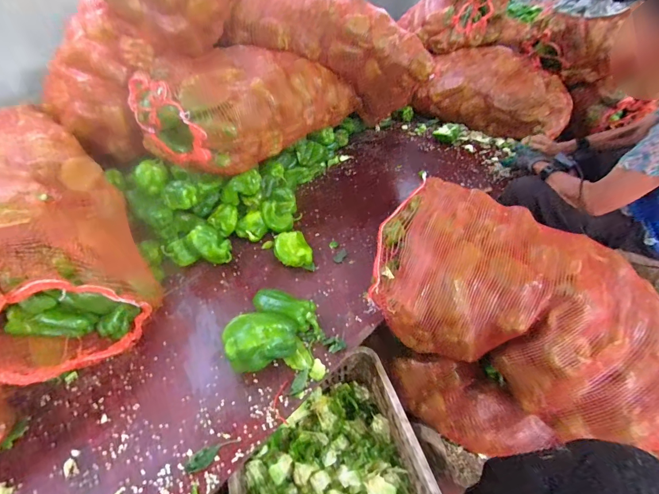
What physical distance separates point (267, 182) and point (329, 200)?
9.16 inches

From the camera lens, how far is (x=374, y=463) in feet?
2.338

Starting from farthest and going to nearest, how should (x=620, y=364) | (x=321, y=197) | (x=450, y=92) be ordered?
(x=450, y=92), (x=321, y=197), (x=620, y=364)

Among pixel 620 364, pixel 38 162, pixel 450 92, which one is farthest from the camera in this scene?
pixel 450 92

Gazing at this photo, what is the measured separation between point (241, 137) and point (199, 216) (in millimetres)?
323

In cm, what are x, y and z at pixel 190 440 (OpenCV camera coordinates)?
(-24.8, 34.5, 61.6)

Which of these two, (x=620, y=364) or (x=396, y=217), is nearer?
(x=620, y=364)

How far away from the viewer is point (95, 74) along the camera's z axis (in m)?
0.940

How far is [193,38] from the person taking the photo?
971mm

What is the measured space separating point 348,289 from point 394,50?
0.788 m

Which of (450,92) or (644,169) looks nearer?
(644,169)

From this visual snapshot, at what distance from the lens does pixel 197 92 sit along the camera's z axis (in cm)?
87.1

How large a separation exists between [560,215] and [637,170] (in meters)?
0.209

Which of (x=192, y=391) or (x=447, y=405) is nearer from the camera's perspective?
(x=192, y=391)

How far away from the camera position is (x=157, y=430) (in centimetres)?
63.2

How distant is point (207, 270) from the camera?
37.41 inches

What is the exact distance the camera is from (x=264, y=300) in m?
0.783

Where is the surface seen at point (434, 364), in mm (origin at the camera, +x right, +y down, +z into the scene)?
(257, 287, 841)

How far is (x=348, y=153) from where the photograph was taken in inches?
55.73

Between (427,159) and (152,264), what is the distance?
105.5cm

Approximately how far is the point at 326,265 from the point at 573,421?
0.637m

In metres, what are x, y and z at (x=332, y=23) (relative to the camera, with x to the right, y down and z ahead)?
(0.009, -0.690, 1.060)

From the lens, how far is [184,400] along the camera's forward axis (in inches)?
26.41
